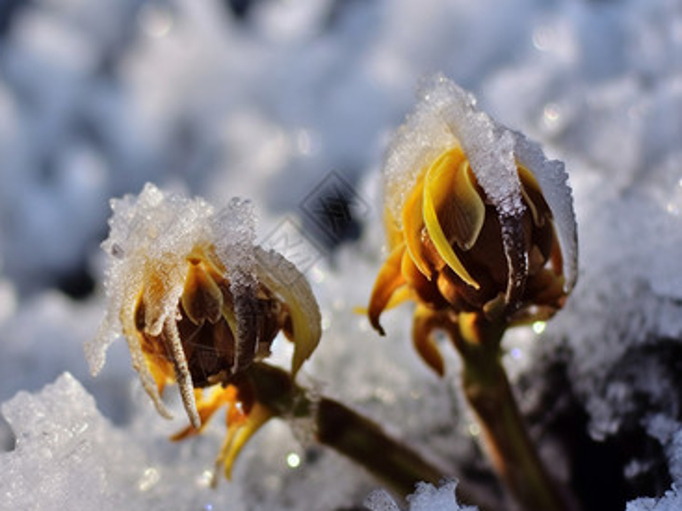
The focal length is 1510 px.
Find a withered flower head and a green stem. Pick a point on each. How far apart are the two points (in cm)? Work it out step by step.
Withered flower head: pixel (472, 222), depth: about 11.2 cm
Green stem: pixel (508, 426), depth: about 13.0 cm
Gap across the image: about 1.8 cm
Depth gap = 13.0 - 11.2 = 1.8 cm
Total distance = sqrt(gap across the image^2 + depth gap^2) = sqrt(1.8^2 + 1.8^2) = 2.5 cm
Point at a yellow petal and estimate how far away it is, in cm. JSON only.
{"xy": [452, 210], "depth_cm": 11.3}
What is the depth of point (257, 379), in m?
0.121
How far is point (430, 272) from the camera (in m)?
0.116
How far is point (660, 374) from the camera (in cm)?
13.3
